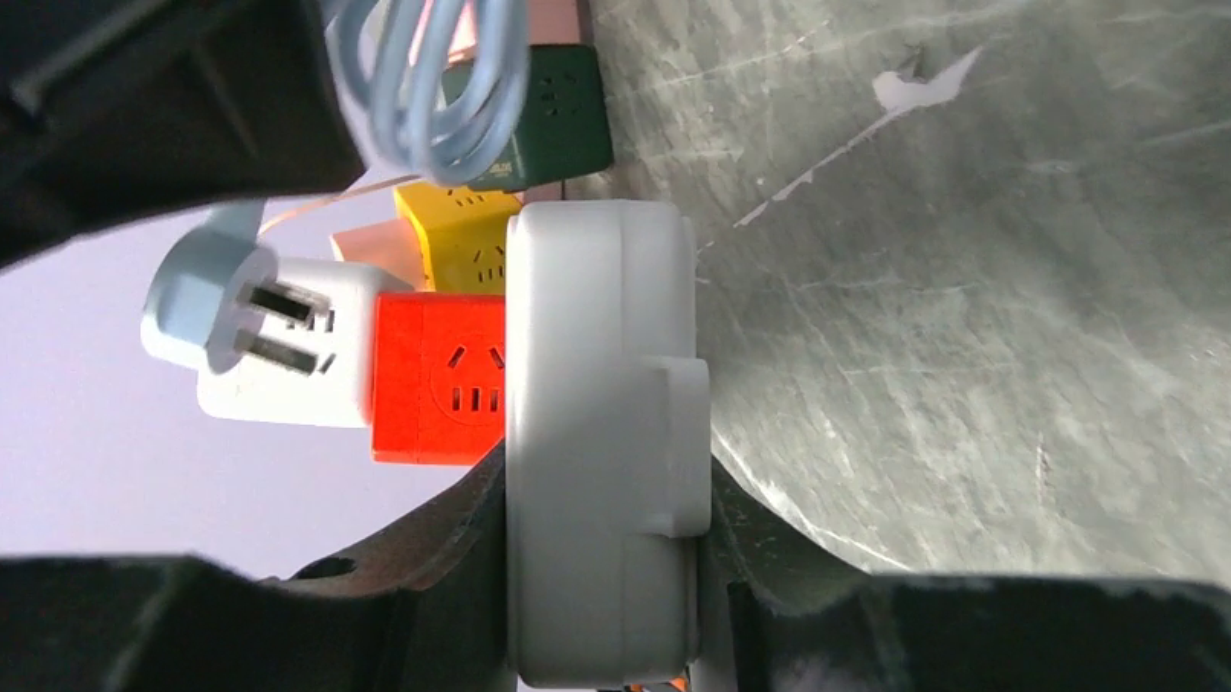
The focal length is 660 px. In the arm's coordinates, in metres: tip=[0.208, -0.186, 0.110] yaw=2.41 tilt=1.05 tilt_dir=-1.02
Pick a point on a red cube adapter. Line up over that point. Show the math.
Red cube adapter: at (440, 329)
Where the gripper would land: (928, 324)
Gap right in the picture ≈ -0.102 m
Gap up in the picture ≈ -0.021 m
Picture right, in the arm's axes = (cos(yaw), sin(yaw)) = (cos(2.41), sin(2.41)) = (-0.744, 0.668)
Picture up, in the arm's axes = (-sin(yaw), cos(yaw)) = (-0.668, -0.744)
Move = gap right · picture right + gap up · picture up = -0.102 · (-0.744, 0.668) + (-0.021) · (-0.668, -0.744) = (0.090, -0.053) m
Goal = tip + move = (0.208, -0.186) + (0.090, -0.053) = (0.298, -0.239) m
Distance to move = √(0.090² + (-0.053)²) = 0.104 m
Already lined up (within 0.02 m)? 0.104 ≥ 0.02, so no
